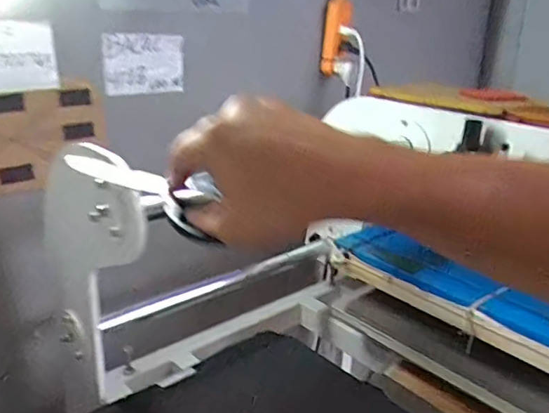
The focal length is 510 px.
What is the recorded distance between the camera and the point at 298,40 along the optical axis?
1187 millimetres

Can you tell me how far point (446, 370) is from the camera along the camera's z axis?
88.1 centimetres

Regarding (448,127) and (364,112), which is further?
(364,112)

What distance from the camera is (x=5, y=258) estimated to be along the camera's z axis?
34.51 inches

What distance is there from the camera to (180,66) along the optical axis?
1.00 metres

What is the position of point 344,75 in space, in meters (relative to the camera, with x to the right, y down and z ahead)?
(0.174, -0.324, 1.266)

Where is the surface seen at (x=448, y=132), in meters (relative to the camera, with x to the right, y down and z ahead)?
(0.320, -0.136, 0.934)

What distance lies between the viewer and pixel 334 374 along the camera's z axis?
32.60 inches

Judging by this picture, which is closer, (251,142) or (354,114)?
(251,142)

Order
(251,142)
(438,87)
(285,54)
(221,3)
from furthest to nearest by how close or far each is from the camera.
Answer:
(285,54) > (221,3) > (438,87) > (251,142)

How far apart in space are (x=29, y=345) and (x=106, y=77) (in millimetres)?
512

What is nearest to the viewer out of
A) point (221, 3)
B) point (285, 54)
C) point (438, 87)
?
point (438, 87)

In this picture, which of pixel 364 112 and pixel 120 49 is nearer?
pixel 120 49

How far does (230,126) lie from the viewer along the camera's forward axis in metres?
0.29

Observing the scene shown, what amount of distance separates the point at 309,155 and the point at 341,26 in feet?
3.37

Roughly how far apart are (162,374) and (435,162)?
866 millimetres

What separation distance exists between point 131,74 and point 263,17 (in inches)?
13.03

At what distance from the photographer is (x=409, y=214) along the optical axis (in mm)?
285

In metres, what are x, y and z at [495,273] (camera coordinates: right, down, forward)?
(0.133, 0.040, 0.307)

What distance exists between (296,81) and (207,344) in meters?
0.62

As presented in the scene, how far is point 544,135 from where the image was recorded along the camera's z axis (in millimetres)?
760

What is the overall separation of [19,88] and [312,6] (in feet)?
2.21

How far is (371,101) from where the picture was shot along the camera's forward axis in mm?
1047
